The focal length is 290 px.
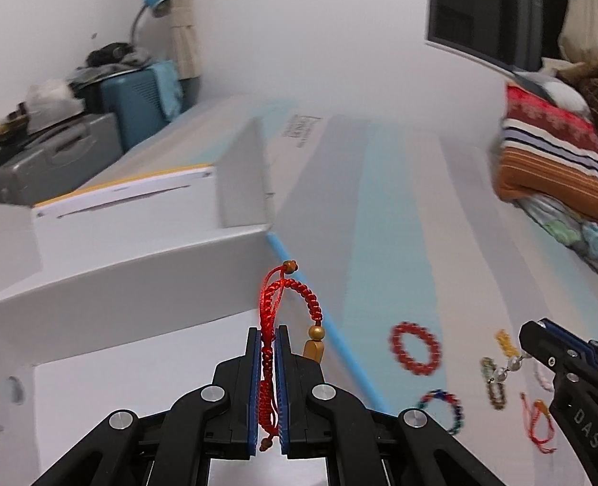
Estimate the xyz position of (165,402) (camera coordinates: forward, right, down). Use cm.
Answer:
(24.5, -13.4, 16.2)

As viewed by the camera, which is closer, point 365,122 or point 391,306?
point 391,306

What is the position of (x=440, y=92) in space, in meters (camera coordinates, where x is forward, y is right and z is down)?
(0.976, 0.587, -0.615)

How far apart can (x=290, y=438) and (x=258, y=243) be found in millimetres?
241

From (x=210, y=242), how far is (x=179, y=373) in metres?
0.148

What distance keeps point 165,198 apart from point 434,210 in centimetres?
58.4

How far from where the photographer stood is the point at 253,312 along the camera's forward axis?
352 mm

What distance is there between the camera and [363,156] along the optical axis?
2.794ft

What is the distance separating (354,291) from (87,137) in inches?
33.45

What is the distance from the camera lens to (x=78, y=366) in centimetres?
25.0

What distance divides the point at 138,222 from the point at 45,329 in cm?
24.8

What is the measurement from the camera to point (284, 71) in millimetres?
1073

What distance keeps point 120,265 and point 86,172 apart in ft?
2.313

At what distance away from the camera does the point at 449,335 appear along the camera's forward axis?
1.165 ft

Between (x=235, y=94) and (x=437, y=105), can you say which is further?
(x=235, y=94)

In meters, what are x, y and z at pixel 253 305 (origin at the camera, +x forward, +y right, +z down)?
(0.352, -0.056, 0.077)

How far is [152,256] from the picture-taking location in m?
0.245

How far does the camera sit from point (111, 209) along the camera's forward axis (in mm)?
407

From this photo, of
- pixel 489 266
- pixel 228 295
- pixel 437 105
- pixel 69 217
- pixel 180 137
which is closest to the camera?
pixel 228 295

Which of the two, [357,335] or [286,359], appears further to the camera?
[357,335]

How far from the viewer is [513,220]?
69.9cm

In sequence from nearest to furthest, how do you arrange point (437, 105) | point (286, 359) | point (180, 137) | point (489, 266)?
point (286, 359) → point (489, 266) → point (180, 137) → point (437, 105)

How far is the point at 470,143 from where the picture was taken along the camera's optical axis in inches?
41.80
